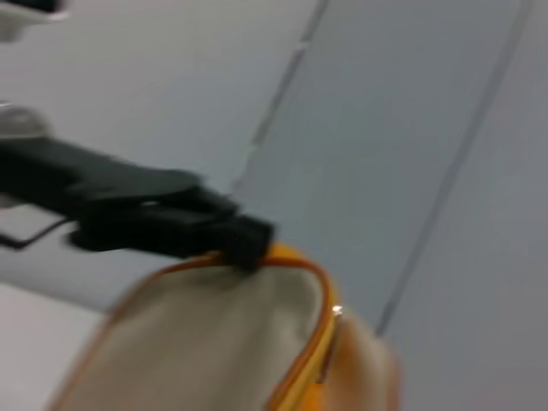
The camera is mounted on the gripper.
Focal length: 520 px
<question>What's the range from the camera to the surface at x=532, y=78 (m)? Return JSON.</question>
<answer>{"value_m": 0.572}</answer>
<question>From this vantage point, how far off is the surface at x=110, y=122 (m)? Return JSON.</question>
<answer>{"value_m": 0.754}</answer>
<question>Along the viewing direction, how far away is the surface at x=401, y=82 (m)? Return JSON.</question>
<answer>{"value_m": 0.691}</answer>
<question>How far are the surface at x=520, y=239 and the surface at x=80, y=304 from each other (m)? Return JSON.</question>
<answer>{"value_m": 0.614}</answer>
